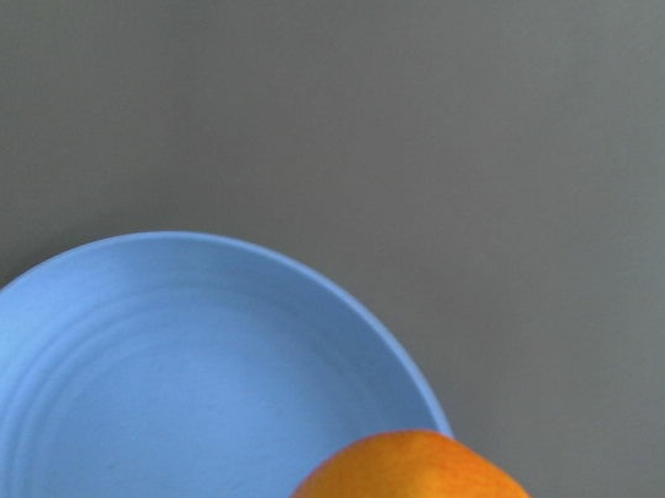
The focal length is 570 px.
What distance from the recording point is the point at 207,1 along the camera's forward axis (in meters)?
0.257

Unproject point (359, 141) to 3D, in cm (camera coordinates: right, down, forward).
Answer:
(1.2, -4.6, 24.4)

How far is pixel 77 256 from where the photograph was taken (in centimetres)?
23.6

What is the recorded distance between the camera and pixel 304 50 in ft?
0.818

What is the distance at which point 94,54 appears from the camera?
0.264 metres

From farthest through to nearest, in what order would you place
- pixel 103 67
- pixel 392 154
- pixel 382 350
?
1. pixel 103 67
2. pixel 392 154
3. pixel 382 350

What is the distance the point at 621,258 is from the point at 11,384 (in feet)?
0.865

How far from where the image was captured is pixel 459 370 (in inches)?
9.13

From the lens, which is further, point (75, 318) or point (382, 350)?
point (75, 318)

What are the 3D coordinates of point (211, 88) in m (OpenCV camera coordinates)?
(-0.054, -0.071, 0.255)

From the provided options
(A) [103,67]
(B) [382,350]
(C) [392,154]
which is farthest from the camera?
(A) [103,67]

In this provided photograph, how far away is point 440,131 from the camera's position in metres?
0.239

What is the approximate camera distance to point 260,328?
0.240 metres

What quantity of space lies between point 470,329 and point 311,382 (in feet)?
0.228

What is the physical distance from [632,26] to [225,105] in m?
0.175

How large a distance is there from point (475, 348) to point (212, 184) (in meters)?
0.134

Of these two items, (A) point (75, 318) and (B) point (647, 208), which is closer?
(B) point (647, 208)

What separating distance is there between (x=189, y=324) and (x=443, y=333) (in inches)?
4.28

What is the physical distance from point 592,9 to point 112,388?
261 mm

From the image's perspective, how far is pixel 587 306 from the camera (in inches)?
8.90

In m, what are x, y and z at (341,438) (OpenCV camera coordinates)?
(0.004, 0.077, 0.230)

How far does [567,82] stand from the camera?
23.2 centimetres

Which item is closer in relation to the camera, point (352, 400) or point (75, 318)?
point (352, 400)
